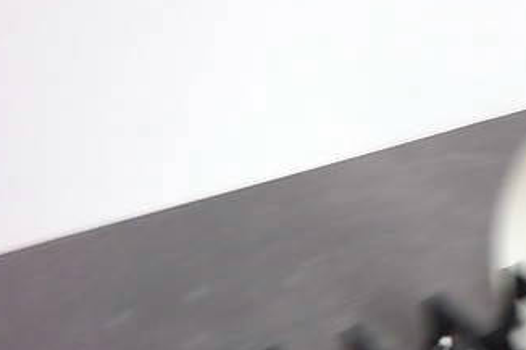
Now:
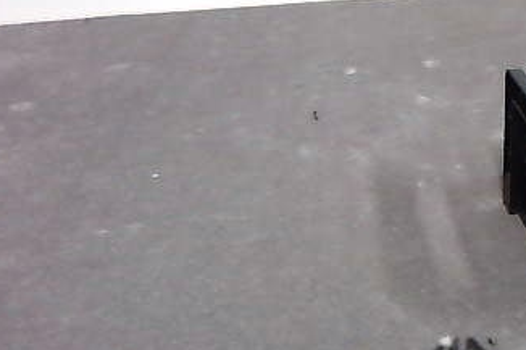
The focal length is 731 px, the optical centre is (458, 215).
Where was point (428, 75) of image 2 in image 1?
[195, 310]
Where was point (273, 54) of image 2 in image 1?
[32, 315]
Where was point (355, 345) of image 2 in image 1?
out of view
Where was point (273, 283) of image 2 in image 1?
out of view
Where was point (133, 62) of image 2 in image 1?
out of view
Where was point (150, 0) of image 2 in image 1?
out of view
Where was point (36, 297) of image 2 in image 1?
out of view
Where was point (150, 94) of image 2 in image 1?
out of view
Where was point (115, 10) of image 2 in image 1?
out of view
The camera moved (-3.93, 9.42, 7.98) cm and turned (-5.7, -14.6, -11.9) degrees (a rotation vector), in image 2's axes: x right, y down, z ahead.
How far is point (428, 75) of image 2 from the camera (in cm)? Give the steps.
Match in image 1: (195, 310)
Lens distortion: small
With the camera's turn undone = (195, 310) rotated by (5.7, 14.6, 11.9) degrees = (386, 200)
Parallax in y = 200 - 75 = 125 px
Pixels from centre = 200 - 215 = -15 px
Depth = (focal length × move down - pixels from centre × move ahead) / parallax = (731 × 9.42 - (-15) × 7.98) / 125 = (6886.02 - (-119.7)) / 125 = 7005.72 / 125 = 56.0 cm
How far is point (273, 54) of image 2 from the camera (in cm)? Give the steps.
Match in image 1: (32, 315)
Lens distortion: small
With the camera's turn undone = (32, 315) rotated by (5.7, 14.6, 11.9) degrees = (251, 173)
Parallax in y = 173 - 54 = 119 px
Pixels from centre = 173 - 215 = -42 px
Depth = (focal length × move down - pixels from centre × move ahead) / parallax = (731 × 9.42 - (-42) × 7.98) / 119 = (6886.02 - (-335.16)) / 119 = 7221.18 / 119 = 60.7 cm
